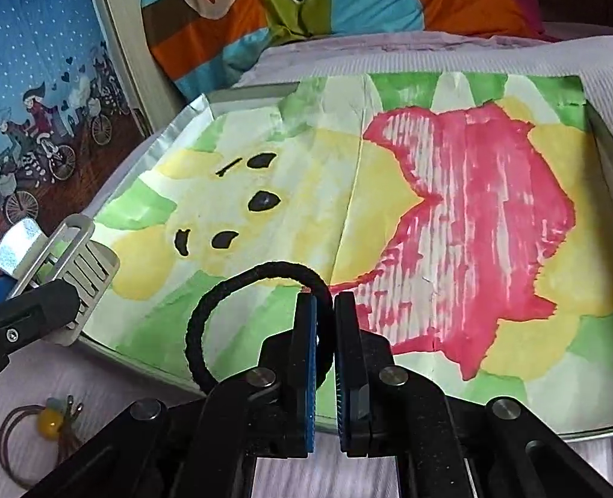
> Find the depth of the point at (288, 376). Tell me briefly.
The z-distance from the camera to the point at (288, 376) is 8.5 centimetres.
> Find the depth of the point at (363, 362). Tell me briefly.
The z-distance from the camera to the point at (363, 362) is 8.8 centimetres.
> Find the depth of the point at (65, 302). Tell me briefly.
The z-distance from the camera to the point at (65, 302) is 13.3 centimetres.
> Find the depth of the point at (426, 97). Tell me briefly.
The z-distance from the camera to the point at (426, 97) is 26.2 centimetres.
